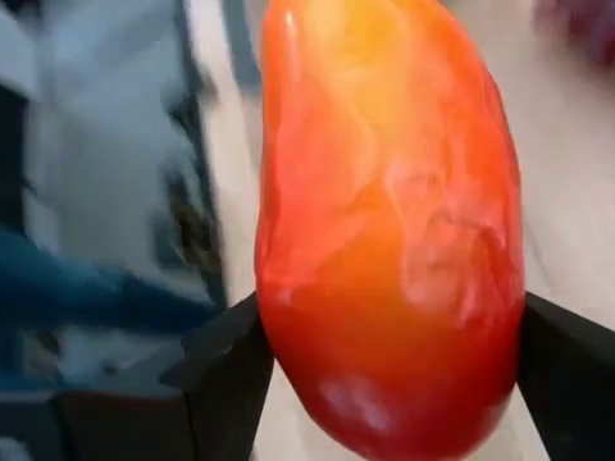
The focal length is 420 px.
The range offset of point (597, 142) beyond point (260, 334) is 14.1 cm.
Point (597, 142) and point (414, 168) are 22.2 cm apart.
The depth of point (601, 163) is 22.6 cm.
Point (601, 163) and point (260, 334) sit about 23.7 cm from each other.
From the viewpoint of this photo, point (546, 95) is 25.0 cm away.
Looking through the camera, point (414, 168) is about 7.4 cm away.
The photo places point (452, 291) at a depth of 7.2 cm.
